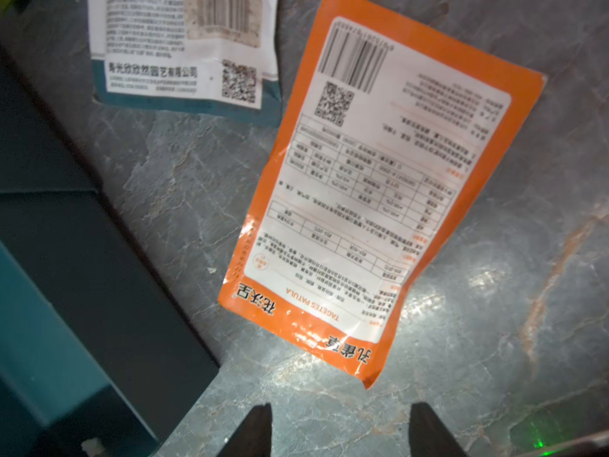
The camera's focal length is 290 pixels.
Measure how far the white bag near (186,49) is from the gripper's fingertips.
a: 17.5 centimeters b: 8.4 centimeters c: 36.7 centimeters
=> a
Measure how far the open drawer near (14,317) is from the gripper's fingertips.
a: 28.9 centimeters b: 15.8 centimeters c: 8.6 centimeters d: 52.8 centimeters
=> a
Measure how far the orange bag near (375,189) is from the gripper's fingertips.
a: 10.8 centimeters b: 20.4 centimeters
=> a
